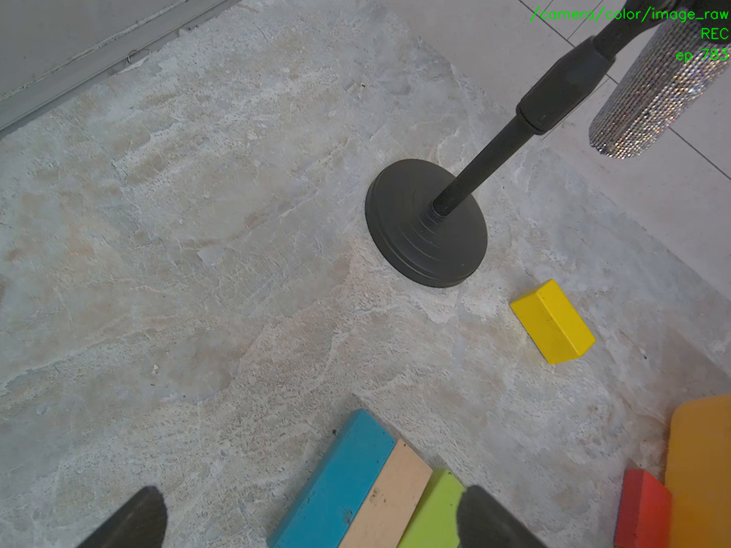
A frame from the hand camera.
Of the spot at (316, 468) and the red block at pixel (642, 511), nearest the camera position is the spot at (316, 468).
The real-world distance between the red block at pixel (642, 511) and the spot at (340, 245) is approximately 28.5 cm.
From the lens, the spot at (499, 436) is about 26.1 cm away.
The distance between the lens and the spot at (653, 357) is 37.2 cm.
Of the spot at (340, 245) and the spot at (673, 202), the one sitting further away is the spot at (673, 202).
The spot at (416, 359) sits 25.7 cm from the camera.
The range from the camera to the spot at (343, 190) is 29.0 cm.
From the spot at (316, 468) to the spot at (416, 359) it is 10.1 cm.
